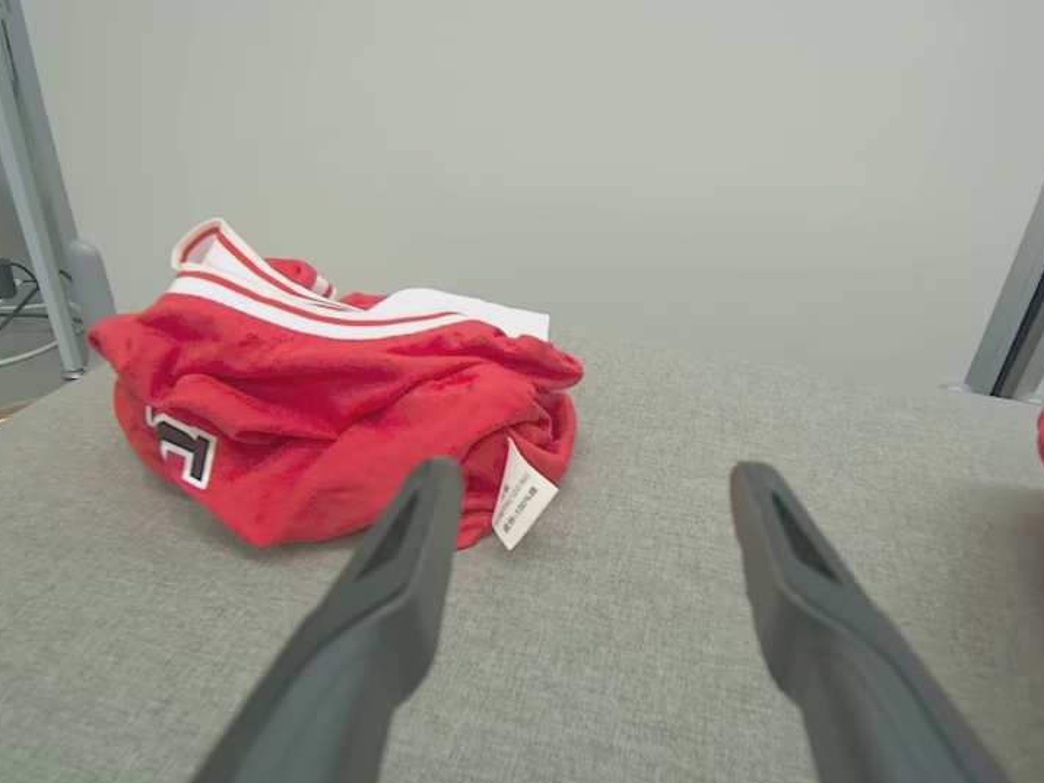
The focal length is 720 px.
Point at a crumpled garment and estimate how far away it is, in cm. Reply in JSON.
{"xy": [330, 398], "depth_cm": 24.3}
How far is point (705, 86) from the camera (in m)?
0.605
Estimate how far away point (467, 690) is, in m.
0.201
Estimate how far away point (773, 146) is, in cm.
61.8
